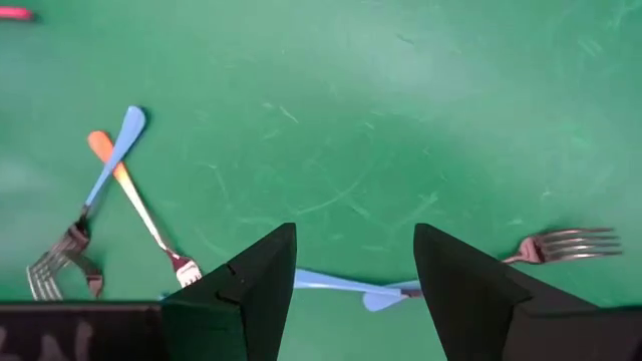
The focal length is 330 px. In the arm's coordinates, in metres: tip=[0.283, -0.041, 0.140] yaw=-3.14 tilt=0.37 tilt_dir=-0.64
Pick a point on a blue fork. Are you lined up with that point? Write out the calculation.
Blue fork: at (350, 286)
Spot straight below the gripper: (396, 182)
Error right in the image ≈ -0.034 m
Error up in the image ≈ -0.089 m
Image right, in the arm's axes = (cos(yaw), sin(yaw)) = (cos(-3.14), sin(-3.14)) = (-1.000, -0.002)
Image up, in the arm's axes = (-sin(yaw), cos(yaw)) = (0.002, -1.000)
Move = error right × image right + error up × image up = -0.034 × (-1.000, -0.002) + (-0.089) × (0.002, -1.000) = (0.034, 0.089) m
Target = tip + move = (0.283, -0.041) + (0.034, 0.089) = (0.317, 0.048) m
Length of the move = √(0.034² + 0.089²) = 0.095 m
Lined up (within 0.02 m)? 0.095 ≥ 0.02, so no
